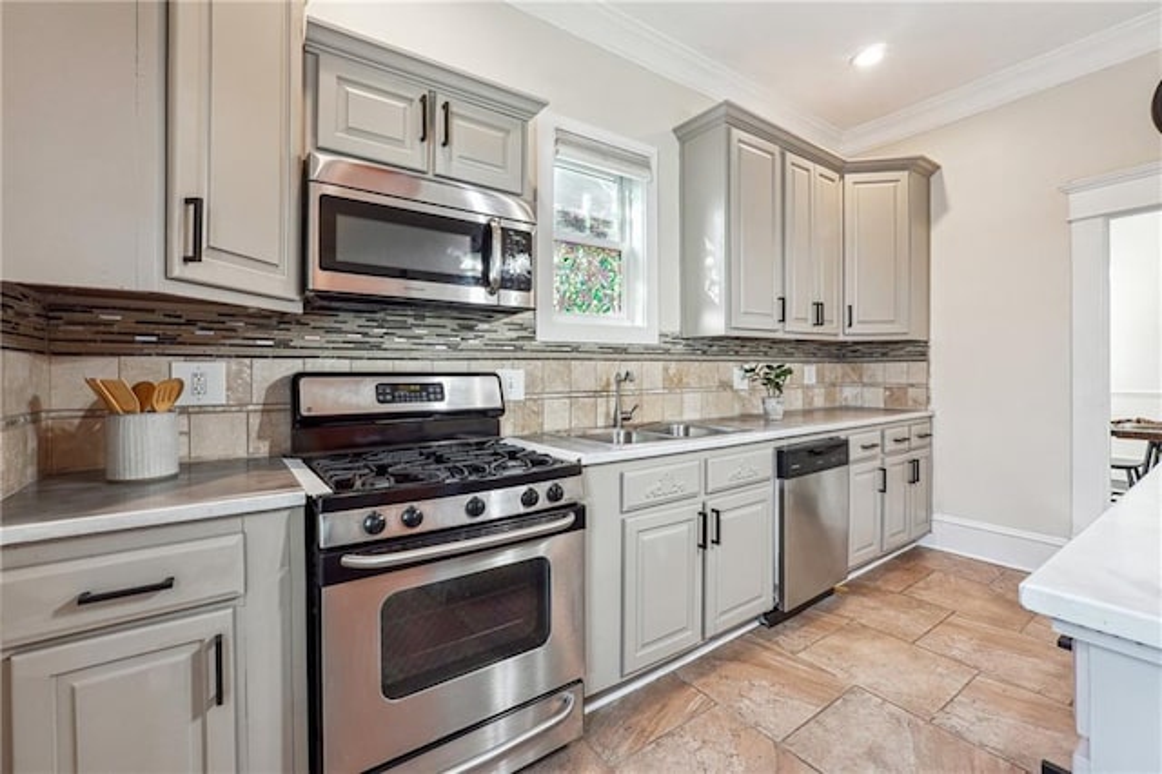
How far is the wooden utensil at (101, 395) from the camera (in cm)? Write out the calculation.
Edge pixels: (90, 377), (119, 414)
True size ~ 11.7 cm
Size in the image = sqrt((119 - 90)**2 + (414 - 377)**2) = 47 px
Focal length ~ 530 px
Distance = focal length * true size / size in the image = 530 * 11.7 / 47 = 131.9 cm
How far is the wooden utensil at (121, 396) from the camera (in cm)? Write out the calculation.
Edge pixels: (96, 379), (141, 412)
True size ~ 14.3 cm
Size in the image = sqrt((141 - 96)**2 + (412 - 379)**2) = 56 px
Distance = focal length * true size / size in the image = 530 * 14.3 / 56 = 135.3 cm
